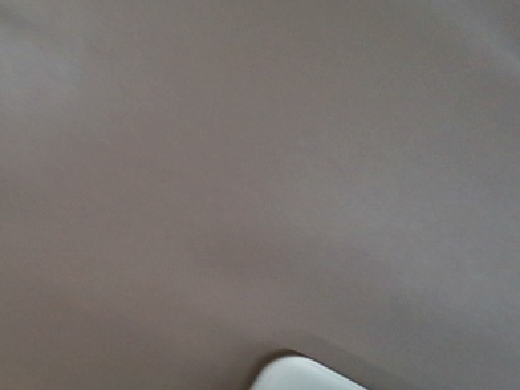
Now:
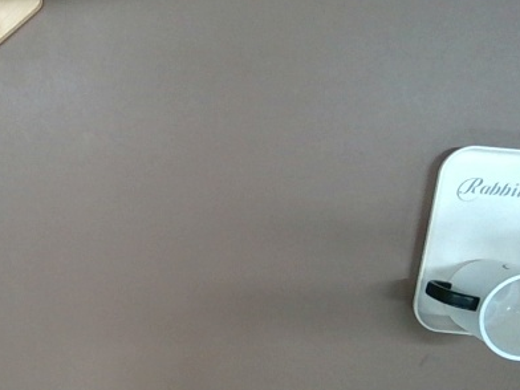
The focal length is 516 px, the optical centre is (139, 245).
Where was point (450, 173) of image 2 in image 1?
[276, 377]
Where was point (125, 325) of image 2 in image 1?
out of view
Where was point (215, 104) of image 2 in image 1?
[42, 185]
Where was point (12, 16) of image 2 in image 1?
out of view
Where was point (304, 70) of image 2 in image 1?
[159, 192]
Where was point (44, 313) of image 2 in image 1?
out of view
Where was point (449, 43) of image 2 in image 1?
[331, 233]
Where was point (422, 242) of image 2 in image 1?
out of view
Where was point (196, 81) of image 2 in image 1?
[30, 149]
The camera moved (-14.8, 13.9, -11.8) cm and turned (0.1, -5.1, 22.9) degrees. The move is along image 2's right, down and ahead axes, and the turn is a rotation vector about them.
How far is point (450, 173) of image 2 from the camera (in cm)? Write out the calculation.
Match in image 1: (276, 377)
Lens distortion: small
With the camera's turn undone = (276, 377) rotated by (-0.1, 5.1, -22.9) degrees = (368, 307)
Shift in y = 307 - 173 = 134 px
Pixels from centre = 307 - 245 = 62 px
Depth = (focal length * move down - pixels from centre * move ahead) / shift = (516 * 13.9 - 62 * (-11.8)) / 134 = (7172.4 - (-731.6)) / 134 = 7904 / 134 = 59.0 cm
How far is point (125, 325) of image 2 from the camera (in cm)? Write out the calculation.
Match in image 1: out of view, so can't triangulate
Depth: about 64.8 cm
